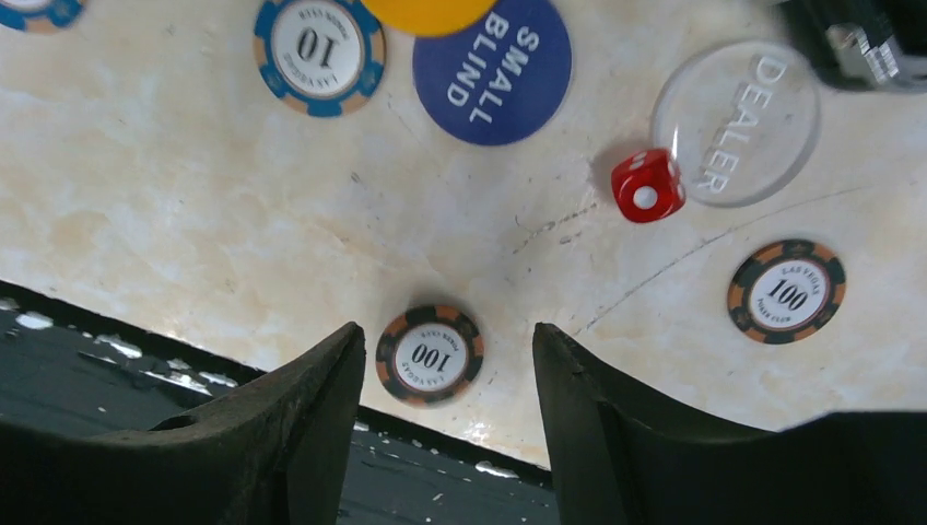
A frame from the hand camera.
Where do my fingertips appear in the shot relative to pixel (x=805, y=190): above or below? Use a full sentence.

In the shot, the fingertips are below pixel (x=805, y=190).

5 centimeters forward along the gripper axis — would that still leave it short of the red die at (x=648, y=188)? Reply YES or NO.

NO

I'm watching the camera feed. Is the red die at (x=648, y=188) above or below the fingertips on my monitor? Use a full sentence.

In the image, the red die at (x=648, y=188) is above the fingertips.

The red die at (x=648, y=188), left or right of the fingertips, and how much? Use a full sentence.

The arm's lateral step to align the jaws with the red die at (x=648, y=188) is 58 millimeters to the right.

